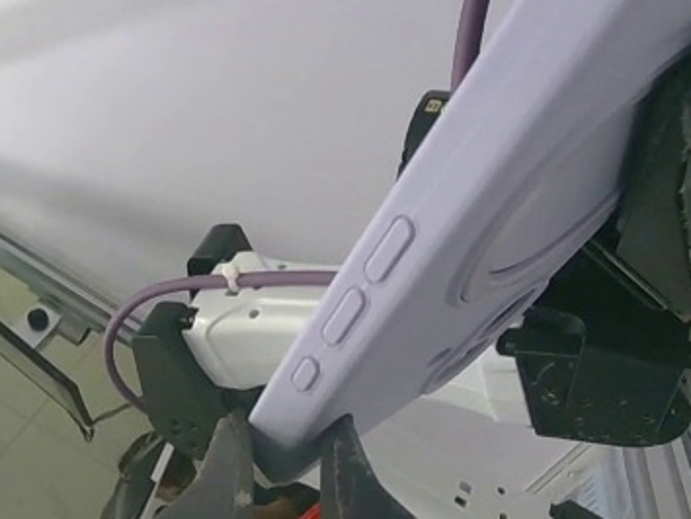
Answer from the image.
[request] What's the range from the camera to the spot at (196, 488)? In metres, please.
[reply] That's 0.102 metres.
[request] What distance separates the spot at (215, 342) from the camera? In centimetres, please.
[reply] It's about 37.6 centimetres away.
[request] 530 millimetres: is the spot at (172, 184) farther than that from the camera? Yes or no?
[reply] yes
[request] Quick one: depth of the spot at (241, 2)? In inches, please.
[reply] Around 27.3 inches.
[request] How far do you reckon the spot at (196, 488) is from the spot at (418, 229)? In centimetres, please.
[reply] Around 5.3 centimetres, point to point.
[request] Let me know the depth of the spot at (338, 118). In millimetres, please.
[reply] About 722 millimetres.
